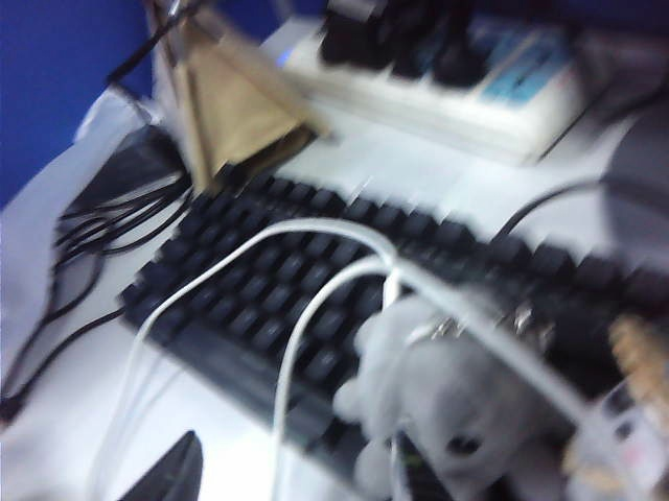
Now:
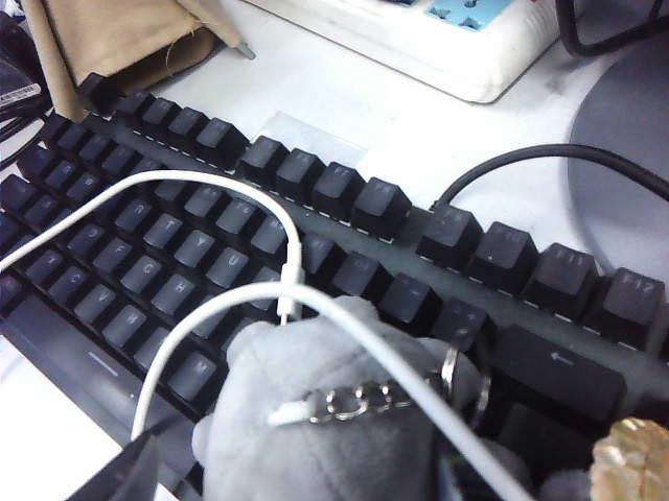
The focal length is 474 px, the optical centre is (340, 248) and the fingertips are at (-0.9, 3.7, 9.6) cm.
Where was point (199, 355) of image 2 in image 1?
[325, 352]
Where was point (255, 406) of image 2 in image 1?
[394, 338]
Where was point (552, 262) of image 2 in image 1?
[585, 268]
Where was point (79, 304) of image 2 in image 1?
[231, 323]
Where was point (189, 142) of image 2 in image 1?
[304, 207]
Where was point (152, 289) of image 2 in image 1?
[286, 308]
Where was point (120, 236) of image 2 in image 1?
[258, 274]
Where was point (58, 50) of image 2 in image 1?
[201, 147]
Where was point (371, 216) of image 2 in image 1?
[447, 246]
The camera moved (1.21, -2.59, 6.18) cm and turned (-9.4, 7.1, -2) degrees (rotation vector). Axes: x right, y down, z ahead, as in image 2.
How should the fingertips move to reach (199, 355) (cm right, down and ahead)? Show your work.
Same point in image 1: (325, 352)
Lens distortion: small
Without the rotation = (325, 352) rotated by (9.4, -7.1, 2) degrees = (264, 272)
Shift in y = 272 - 355 = -83 px
Pixels from centre = 272 - 248 = 24 px
Depth = (focal length · move down - pixels from centre · move ahead) / shift = (474 · (-2.59) - 24 · 6.18) / (-83) = (-1227.66 - 148.32) / (-83) = -1375.98 / (-83) = 16.6 cm
Right of the camera = (x - centre x) · depth / focal length = (199 - 340) · 16.6 / 474 = -4.9 cm
Down from the camera = (y - centre y) · depth / focal length = (355 - 248) · 16.6 / 474 = 3.7 cm
Offset = (right, down, depth) - fingertips = (-4.9, 3.7, 16.6) - (-0.9, 3.7, 9.6) = (-4.0, 0.0, 7.0) cm
Is that point where the fingertips would close? no
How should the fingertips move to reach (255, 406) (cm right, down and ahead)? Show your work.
Same point in image 1: (394, 338)
Lens distortion: small
Without the rotation = (394, 338) rotated by (9.4, -7.1, 2) degrees = (333, 260)
Shift in y = 260 - 406 = -146 px
Pixels from centre = 260 - 248 = 12 px
Depth = (focal length · move down - pixels from centre · move ahead) / shift = (474 · (-2.59) - 12 · 6.18) / (-146) = (-1227.66 - 74.16) / (-146) = -1301.82 / (-146) = 8.9 cm
Right of the camera = (x - centre x) · depth / focal length = (255 - 340) · 8.9 / 474 = -1.6 cm
Down from the camera = (y - centre y) · depth / focal length = (406 - 248) · 8.9 / 474 = 3.0 cm
Offset = (right, down, depth) - fingertips = (-1.6, 3.0, 8.9) - (-0.9, 3.7, 9.6) = (-0.7, -0.7, -0.7) cm
Is that point where the fingertips would close? maybe
